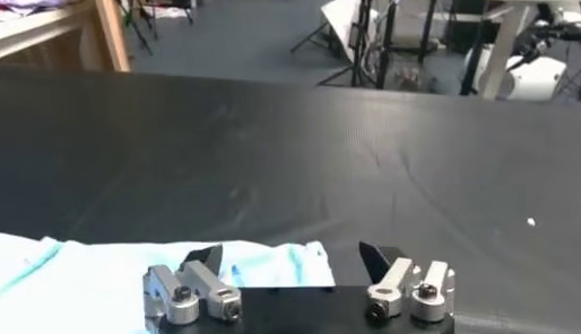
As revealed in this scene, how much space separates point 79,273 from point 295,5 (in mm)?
5031

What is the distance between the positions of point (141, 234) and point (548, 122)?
45.6cm

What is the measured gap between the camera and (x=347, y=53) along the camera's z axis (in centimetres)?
290.4

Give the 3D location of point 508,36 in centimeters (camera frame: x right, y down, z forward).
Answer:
(78.7, -47.3, 136.5)

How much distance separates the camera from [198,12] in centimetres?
432.4

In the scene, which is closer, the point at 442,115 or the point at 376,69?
the point at 442,115

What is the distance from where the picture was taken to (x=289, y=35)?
3610 mm

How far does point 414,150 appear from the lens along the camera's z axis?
38.6cm

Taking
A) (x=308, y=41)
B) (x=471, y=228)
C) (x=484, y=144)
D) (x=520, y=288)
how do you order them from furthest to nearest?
(x=308, y=41) → (x=484, y=144) → (x=471, y=228) → (x=520, y=288)

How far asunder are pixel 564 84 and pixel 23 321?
3.188 m

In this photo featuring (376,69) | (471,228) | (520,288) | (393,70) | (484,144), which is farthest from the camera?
(393,70)

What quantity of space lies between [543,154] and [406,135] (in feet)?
0.441

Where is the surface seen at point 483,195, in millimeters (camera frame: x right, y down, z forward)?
(166, 25, 328)

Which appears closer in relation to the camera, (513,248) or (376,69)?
(513,248)

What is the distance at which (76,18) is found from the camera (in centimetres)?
100.3

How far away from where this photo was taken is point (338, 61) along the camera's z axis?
3050 mm

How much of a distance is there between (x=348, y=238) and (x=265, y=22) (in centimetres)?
412.1

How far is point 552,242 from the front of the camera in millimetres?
284

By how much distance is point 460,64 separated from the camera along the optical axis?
3.029 m

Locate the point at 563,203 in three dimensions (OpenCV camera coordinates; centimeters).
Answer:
(23.1, 3.1, 32.2)

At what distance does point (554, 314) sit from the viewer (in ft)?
0.765

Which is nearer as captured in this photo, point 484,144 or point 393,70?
point 484,144

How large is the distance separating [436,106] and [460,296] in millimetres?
288
